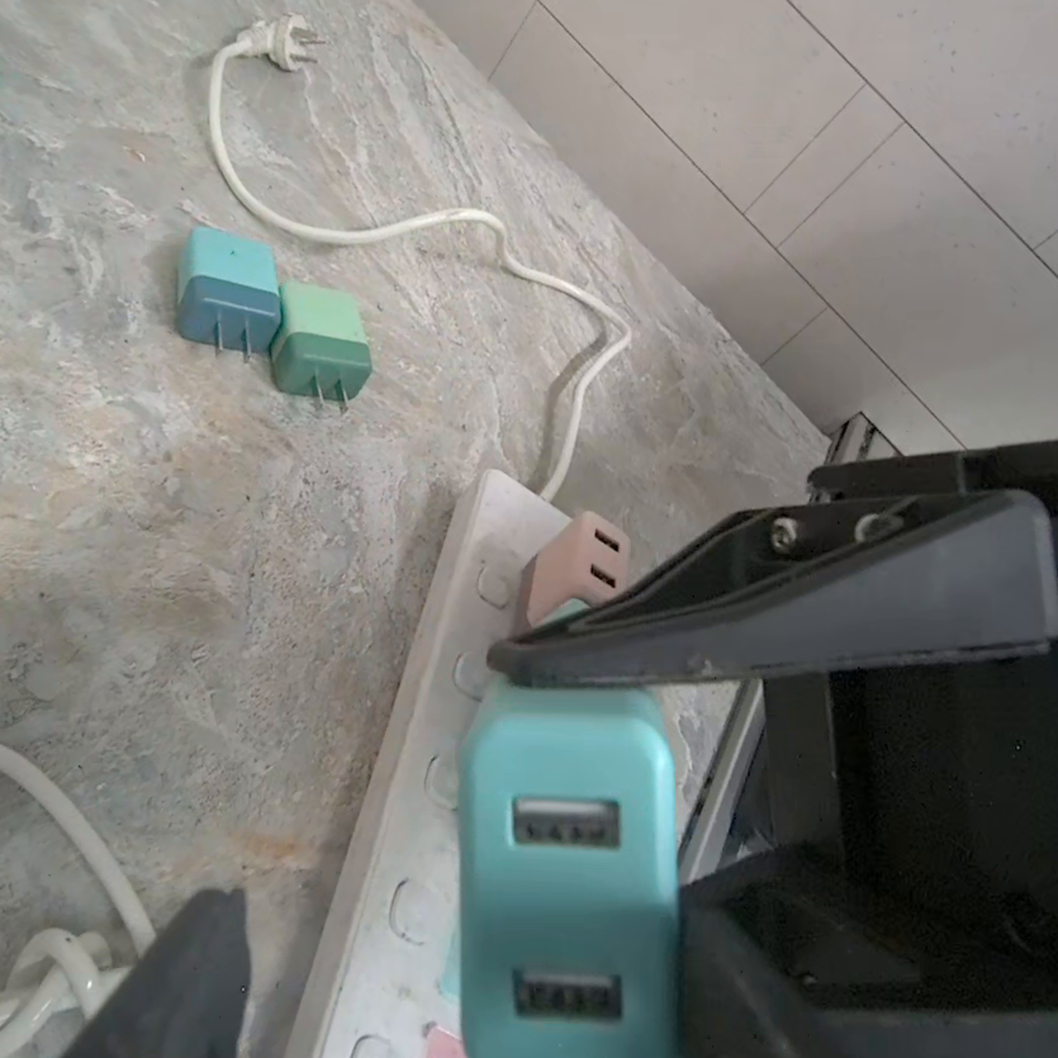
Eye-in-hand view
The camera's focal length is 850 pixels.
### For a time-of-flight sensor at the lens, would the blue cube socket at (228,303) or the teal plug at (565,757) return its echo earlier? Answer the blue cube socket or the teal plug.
the teal plug

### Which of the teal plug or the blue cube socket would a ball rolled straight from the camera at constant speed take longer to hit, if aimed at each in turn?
the blue cube socket

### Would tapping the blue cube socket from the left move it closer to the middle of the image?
yes

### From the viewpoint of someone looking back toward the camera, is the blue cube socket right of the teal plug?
yes

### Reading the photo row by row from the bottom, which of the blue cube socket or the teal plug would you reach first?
the teal plug

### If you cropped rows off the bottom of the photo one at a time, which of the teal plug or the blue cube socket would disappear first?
the teal plug

